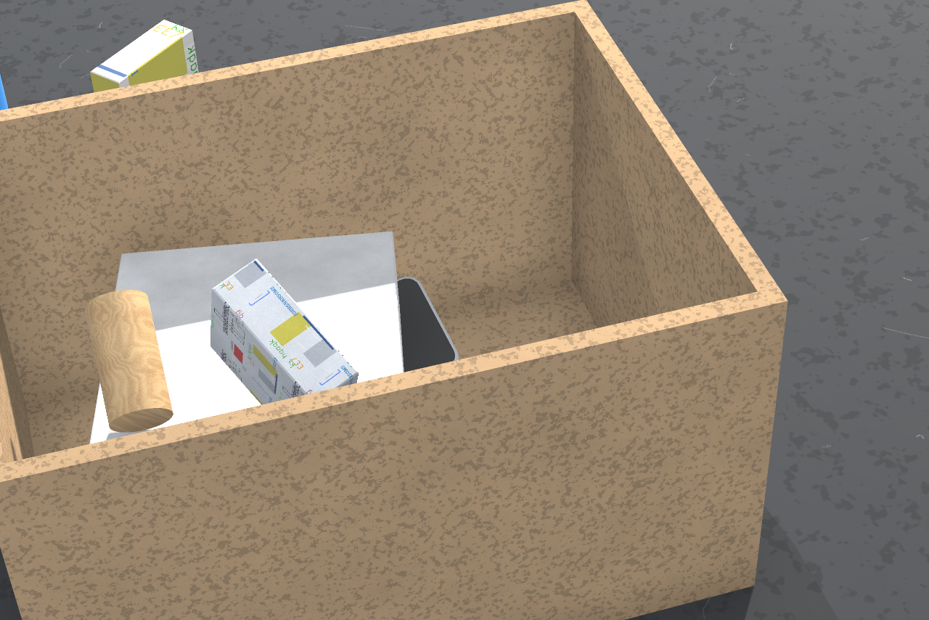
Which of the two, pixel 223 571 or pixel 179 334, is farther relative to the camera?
pixel 179 334

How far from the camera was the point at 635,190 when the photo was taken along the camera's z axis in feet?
3.521

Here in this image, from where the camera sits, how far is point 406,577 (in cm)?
95.7

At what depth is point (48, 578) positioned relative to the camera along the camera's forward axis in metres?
0.879

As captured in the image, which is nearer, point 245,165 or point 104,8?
point 245,165

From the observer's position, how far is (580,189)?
1.187 m

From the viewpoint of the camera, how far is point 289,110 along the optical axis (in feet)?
3.606

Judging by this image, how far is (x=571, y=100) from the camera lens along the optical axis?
1158 millimetres

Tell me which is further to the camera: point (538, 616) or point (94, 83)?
point (94, 83)

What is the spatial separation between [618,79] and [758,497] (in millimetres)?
256

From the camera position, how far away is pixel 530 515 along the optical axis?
37.59 inches

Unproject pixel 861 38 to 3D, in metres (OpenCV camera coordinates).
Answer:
(0.323, -0.221, 1.478)

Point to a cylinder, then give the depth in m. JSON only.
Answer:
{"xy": [128, 361], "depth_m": 0.936}

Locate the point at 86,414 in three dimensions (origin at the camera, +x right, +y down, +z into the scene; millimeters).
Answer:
(-244, 67, 1173)

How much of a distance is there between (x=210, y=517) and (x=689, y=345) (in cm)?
25.2

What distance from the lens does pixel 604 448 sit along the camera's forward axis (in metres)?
0.938

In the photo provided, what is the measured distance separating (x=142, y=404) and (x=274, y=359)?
85 mm

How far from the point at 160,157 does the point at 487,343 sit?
0.847 ft
